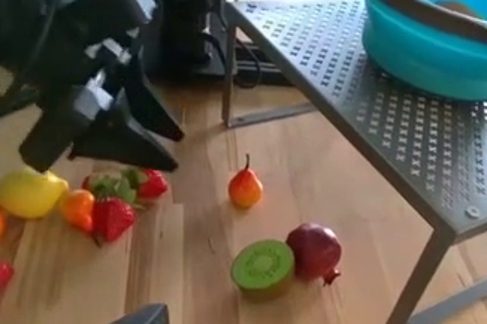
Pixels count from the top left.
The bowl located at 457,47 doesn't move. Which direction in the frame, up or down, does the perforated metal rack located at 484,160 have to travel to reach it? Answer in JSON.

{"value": "up"}

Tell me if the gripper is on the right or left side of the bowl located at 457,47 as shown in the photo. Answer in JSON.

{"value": "left"}

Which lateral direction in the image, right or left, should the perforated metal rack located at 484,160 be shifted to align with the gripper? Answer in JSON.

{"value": "left"}

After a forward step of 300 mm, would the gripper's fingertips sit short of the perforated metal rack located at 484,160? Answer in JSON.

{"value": false}

